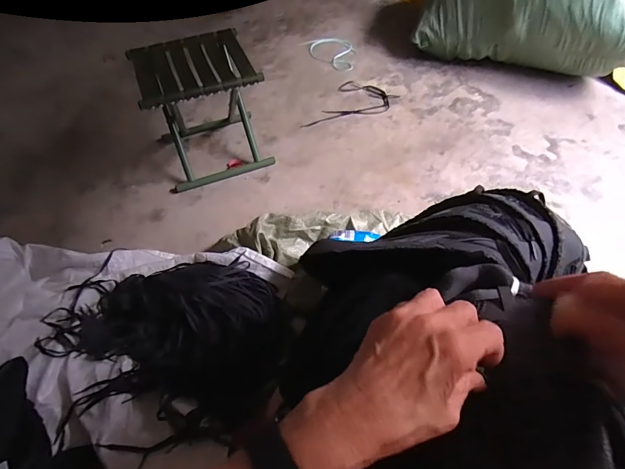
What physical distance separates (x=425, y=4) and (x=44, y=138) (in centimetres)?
140.8

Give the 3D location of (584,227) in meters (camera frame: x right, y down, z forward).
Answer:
(0.763, -0.020, 1.085)

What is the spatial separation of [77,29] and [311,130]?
106.1 centimetres

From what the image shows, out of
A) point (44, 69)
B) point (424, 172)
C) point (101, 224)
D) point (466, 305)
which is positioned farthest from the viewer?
point (44, 69)

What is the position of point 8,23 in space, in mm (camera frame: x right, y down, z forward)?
(-1057, -733, 1313)

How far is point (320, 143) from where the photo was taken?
1243mm

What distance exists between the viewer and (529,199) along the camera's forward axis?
47.8cm

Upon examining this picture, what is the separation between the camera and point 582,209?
1.094 metres

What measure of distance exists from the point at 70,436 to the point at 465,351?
82.4cm

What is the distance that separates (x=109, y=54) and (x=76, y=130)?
0.535 meters

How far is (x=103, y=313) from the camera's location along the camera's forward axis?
85.1cm

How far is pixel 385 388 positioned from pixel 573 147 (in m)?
1.336

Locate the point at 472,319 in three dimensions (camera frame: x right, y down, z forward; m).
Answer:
(0.113, 0.060, 0.272)

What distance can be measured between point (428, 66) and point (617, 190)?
811mm

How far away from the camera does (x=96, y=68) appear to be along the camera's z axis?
1.547 m

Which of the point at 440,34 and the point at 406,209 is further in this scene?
the point at 440,34

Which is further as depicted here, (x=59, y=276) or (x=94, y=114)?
(x=94, y=114)

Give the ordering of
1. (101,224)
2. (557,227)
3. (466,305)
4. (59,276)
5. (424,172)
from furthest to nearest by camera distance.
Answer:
1. (424,172)
2. (101,224)
3. (59,276)
4. (557,227)
5. (466,305)

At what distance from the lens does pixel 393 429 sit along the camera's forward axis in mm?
219

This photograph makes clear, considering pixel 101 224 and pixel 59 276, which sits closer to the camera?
pixel 59 276

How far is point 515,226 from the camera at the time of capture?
16.63 inches

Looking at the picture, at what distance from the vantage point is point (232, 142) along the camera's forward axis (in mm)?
1258

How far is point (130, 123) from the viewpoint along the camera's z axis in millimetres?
1280
